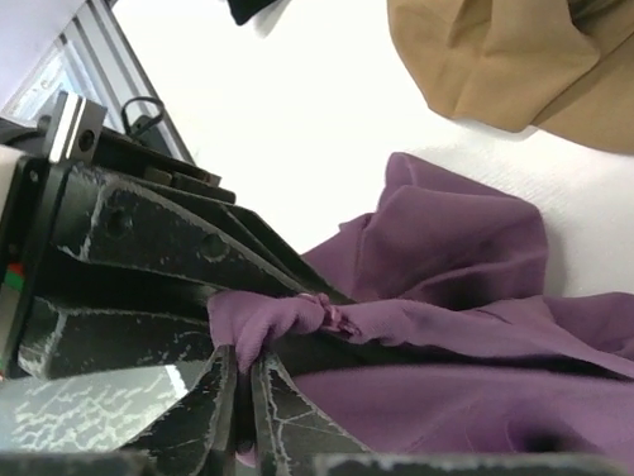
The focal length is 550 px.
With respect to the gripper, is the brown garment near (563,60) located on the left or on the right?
The brown garment near (563,60) lies to the gripper's right.
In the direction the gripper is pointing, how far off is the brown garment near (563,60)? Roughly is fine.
Along where the gripper points, the separation between its tips and the brown garment near (563,60) is 257 millimetres.
